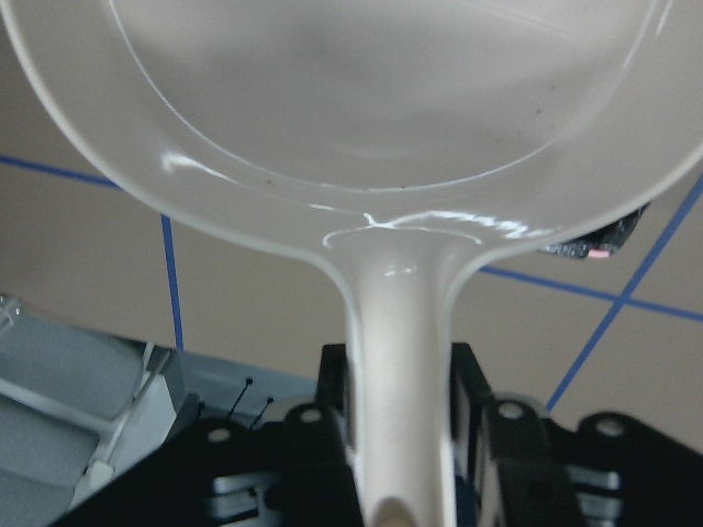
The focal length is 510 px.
Am I right that the spot at pixel 401,430 is closer to the camera than the spot at pixel 506,205, or not? Answer in JSON.
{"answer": true}

the spot at pixel 588,368 further from lens than the spot at pixel 54,67
Answer in JSON.
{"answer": true}

Can you tell me whether the spot at pixel 214,64 or the spot at pixel 20,23 is closer to the camera? Answer in JSON.
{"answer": "spot at pixel 20,23"}

Distance, the spot at pixel 506,205 to the spot at pixel 588,368? I need it in m. Answer in JSON.
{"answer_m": 0.413}

How far does the spot at pixel 84,505 lie from the point of view of this shot? I need it in m. Answer in JSON.
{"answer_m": 0.084}

What distance is there between the spot at pixel 54,67 and the spot at pixel 20,23? I need it in m. Answer in JSON.
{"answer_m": 0.013}

How distant is the spot at pixel 84,505 from the spot at pixel 214,64? I need it in m. Answer in JSON.
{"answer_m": 0.150}

